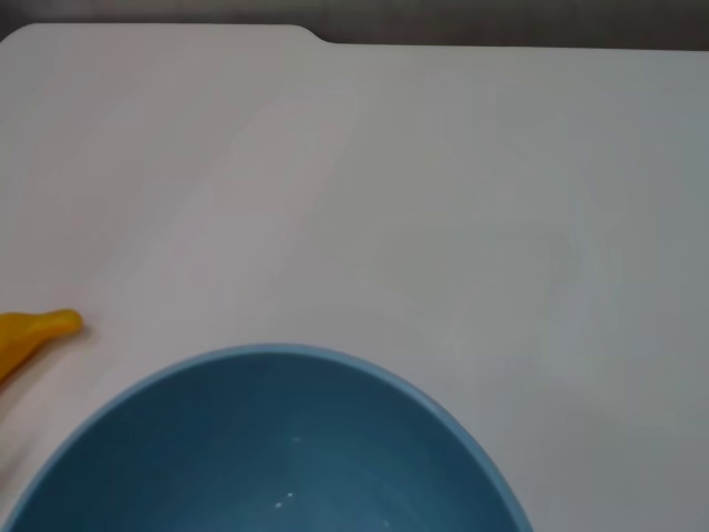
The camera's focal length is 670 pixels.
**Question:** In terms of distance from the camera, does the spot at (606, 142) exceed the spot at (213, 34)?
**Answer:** no

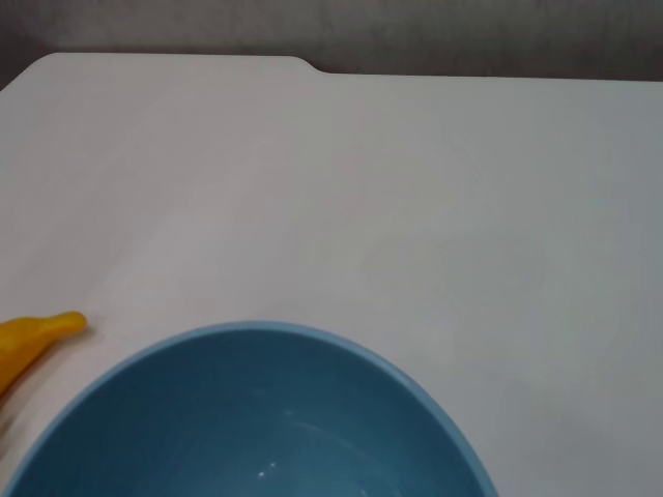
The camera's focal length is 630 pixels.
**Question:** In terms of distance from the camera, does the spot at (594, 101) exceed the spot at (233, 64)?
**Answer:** no

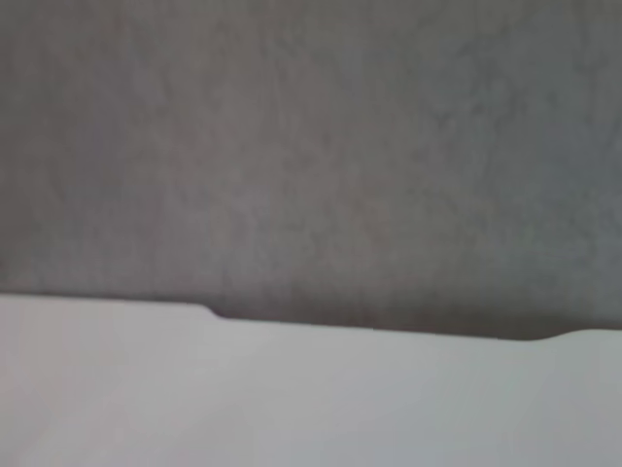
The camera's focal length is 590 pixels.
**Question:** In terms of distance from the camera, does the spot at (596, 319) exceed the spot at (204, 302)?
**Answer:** no

